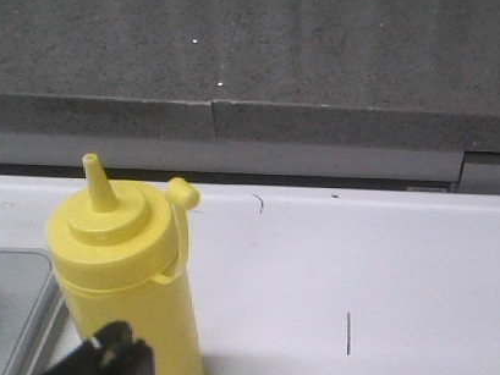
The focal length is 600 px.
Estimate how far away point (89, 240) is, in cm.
27.4
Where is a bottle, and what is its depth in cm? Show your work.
Location: (119, 233)
Endpoints: (64, 297), (190, 293)
Apparent size = √((190 − 64)² + (297 − 293)²) = 126 px
Actual size ≈ 6.2 cm
Distance from the camera = focal length × actual size ÷ apparent size = 600 × 6.2 ÷ 126 = 29.5 cm
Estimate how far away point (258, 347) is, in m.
0.431
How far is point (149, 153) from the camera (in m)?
0.553
